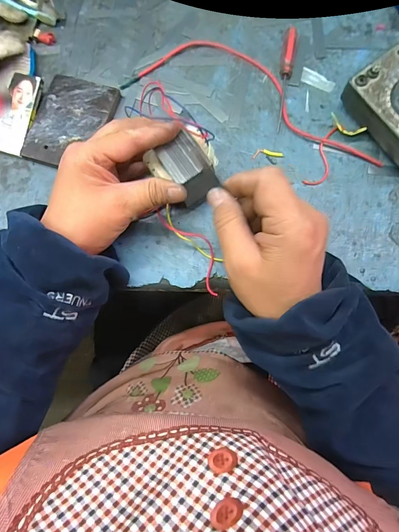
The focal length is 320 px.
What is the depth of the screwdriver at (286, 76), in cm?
34.5
